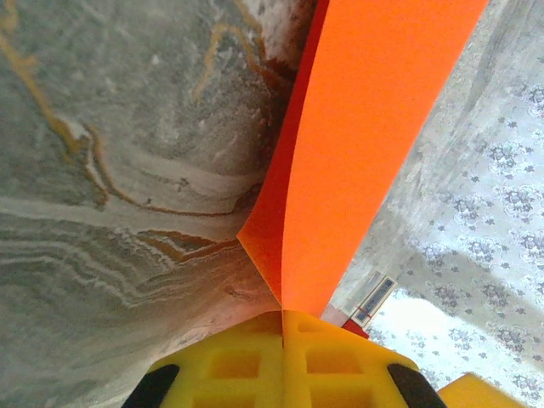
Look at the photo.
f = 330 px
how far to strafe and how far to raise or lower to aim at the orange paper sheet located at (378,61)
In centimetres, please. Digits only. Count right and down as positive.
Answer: [2, -7]
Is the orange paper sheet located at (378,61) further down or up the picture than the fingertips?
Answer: up
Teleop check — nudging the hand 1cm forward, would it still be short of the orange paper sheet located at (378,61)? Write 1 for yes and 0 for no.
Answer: 1
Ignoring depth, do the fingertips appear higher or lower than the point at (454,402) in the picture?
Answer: higher
